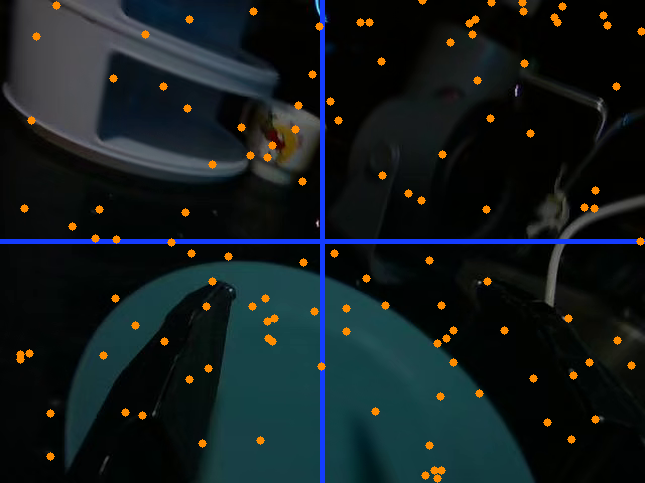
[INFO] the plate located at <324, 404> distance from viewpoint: 21.8 cm
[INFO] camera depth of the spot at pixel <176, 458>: 6.6 cm
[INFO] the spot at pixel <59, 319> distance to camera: 19.7 cm
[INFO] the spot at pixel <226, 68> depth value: 35.9 cm
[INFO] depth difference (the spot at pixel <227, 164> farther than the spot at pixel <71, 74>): 11.1 cm
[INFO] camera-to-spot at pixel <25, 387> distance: 16.2 cm
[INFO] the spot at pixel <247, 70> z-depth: 37.6 cm
